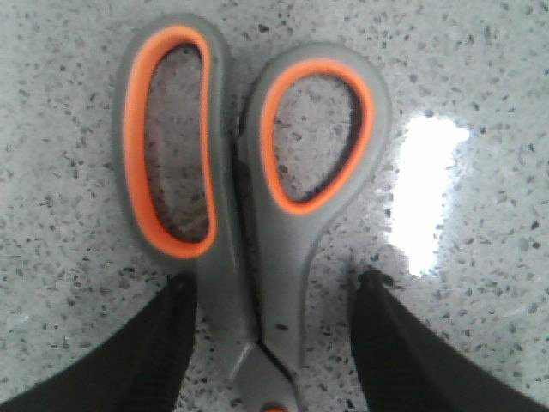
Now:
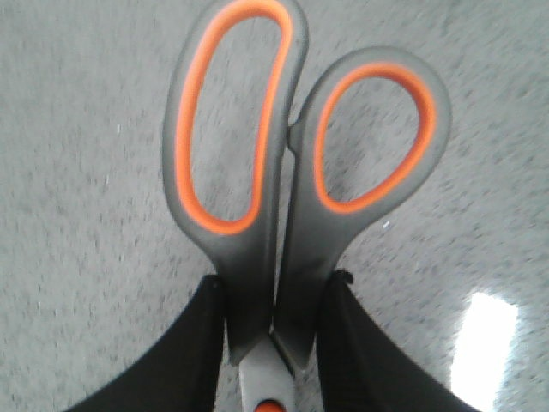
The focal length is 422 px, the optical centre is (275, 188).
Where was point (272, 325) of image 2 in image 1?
moved
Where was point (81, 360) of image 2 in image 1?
out of view
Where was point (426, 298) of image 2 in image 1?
[491, 75]
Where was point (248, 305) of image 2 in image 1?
moved
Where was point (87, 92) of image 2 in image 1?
out of view
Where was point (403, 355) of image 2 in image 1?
on the gripper
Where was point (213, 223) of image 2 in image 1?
moved
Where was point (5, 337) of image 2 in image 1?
out of view
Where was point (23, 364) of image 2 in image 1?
out of view
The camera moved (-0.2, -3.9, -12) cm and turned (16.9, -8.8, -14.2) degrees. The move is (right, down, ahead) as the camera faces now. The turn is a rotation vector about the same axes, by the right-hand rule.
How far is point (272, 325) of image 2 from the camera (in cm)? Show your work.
Match in image 1: it moved, so can't triangulate
Depth by eye ≈ 12.4 cm
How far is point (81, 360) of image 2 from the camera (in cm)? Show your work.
Match in image 1: out of view, so can't triangulate
Depth by eye ≈ 26.3 cm
